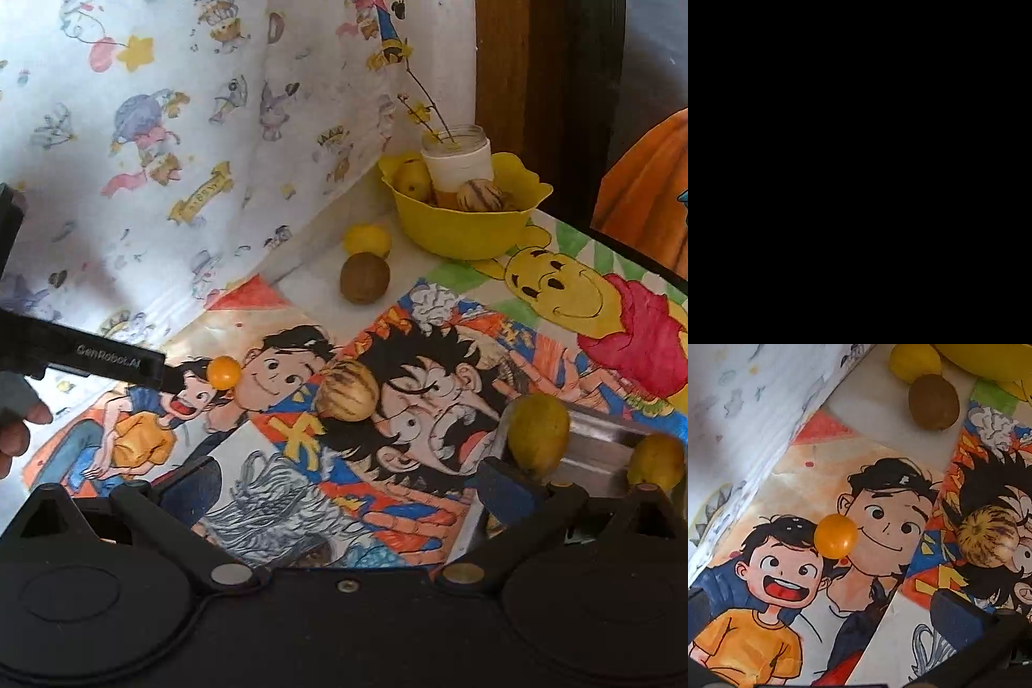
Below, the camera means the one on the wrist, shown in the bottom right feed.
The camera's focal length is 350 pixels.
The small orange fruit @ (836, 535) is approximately 33 millimetres in width.
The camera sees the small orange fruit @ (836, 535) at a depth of 259 millimetres.
